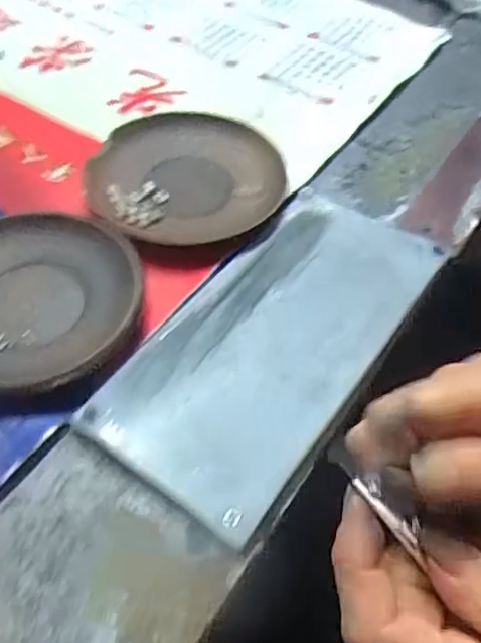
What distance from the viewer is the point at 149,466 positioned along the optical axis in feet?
0.844

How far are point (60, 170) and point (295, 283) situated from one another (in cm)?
16.5

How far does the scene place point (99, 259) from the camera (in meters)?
0.321

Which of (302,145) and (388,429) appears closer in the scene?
(388,429)

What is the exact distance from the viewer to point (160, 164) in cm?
37.6

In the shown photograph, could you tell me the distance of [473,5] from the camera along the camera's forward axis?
0.525m

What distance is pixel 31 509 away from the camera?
24.9cm

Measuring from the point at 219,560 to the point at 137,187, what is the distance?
22.3 centimetres

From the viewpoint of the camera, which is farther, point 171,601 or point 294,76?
point 294,76

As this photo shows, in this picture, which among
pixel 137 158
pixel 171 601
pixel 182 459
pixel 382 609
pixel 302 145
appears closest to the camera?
pixel 382 609

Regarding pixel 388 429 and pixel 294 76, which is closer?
pixel 388 429

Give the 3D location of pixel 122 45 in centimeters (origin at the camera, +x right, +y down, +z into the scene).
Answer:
(-9.1, -21.1, 47.9)

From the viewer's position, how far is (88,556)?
0.784ft

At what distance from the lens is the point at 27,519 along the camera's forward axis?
24.7 cm

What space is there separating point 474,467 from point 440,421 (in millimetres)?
18

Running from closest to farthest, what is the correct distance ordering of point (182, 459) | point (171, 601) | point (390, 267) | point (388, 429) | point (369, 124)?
point (388, 429), point (171, 601), point (182, 459), point (390, 267), point (369, 124)

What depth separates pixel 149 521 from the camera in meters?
0.246

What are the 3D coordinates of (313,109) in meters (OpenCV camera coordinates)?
(0.052, -0.151, 0.444)

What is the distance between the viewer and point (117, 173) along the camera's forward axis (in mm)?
368

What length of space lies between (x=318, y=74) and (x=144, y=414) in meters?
0.313

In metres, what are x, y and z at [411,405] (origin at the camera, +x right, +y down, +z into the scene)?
(0.059, 0.029, 0.211)

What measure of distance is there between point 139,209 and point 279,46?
0.213 m

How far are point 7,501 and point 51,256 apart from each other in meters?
0.133
